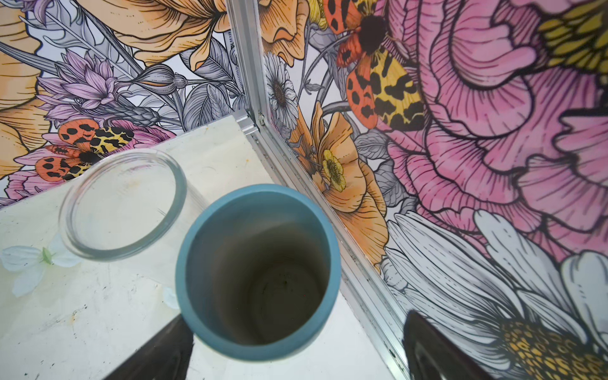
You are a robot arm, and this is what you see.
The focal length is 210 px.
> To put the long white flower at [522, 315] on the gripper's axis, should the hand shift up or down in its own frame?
down
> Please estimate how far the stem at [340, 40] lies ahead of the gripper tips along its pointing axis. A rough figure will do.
0.18 metres
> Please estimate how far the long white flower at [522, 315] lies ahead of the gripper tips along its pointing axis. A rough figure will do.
0.05 metres
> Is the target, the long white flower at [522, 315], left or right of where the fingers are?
right
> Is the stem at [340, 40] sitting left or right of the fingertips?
right
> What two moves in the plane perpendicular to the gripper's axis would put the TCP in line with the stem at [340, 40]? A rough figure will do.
right 0.04 metres, up 0.12 metres
